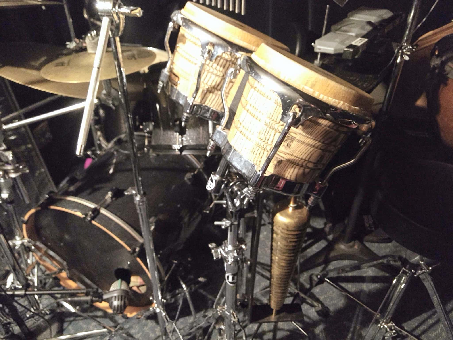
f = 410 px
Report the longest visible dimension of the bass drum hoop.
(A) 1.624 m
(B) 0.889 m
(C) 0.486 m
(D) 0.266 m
C

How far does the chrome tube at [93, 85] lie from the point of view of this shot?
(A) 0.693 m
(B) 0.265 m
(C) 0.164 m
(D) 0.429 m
A

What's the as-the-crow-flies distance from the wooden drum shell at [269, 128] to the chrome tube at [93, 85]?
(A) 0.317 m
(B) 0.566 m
A

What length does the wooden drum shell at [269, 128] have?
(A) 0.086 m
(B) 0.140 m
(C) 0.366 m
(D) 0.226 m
D

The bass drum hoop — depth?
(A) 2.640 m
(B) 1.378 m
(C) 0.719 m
B

